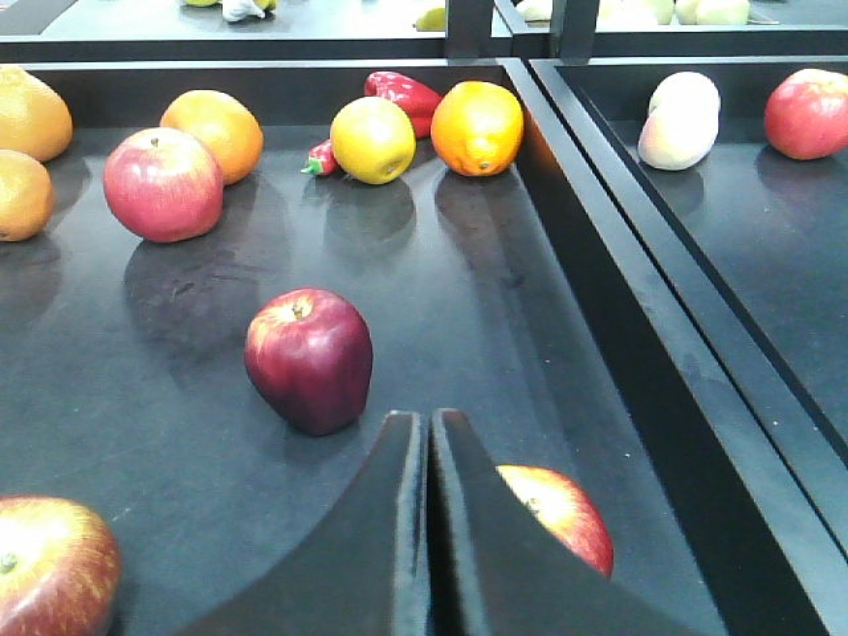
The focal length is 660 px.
If this photo were rotated a quarter turn clockwise, would the apple end up below or above the orange @ (478, 119)?
Above.

If this photo were turned upside down, would the apple show up to the right or left of the orange @ (478, 119)?
Right.

